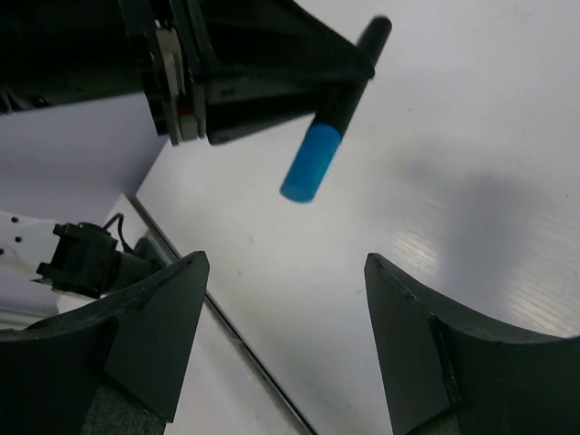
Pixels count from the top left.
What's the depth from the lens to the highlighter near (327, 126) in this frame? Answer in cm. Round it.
16
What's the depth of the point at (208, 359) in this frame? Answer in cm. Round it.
39
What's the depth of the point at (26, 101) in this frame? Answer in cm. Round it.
14
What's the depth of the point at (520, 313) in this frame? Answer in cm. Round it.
22
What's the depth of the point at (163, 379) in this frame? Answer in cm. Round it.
10
